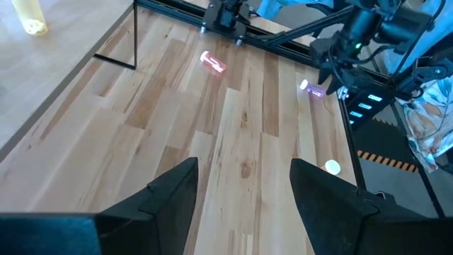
Euclidean distance to the yellow bottle at 27,11 from fingertips: 32 centimeters
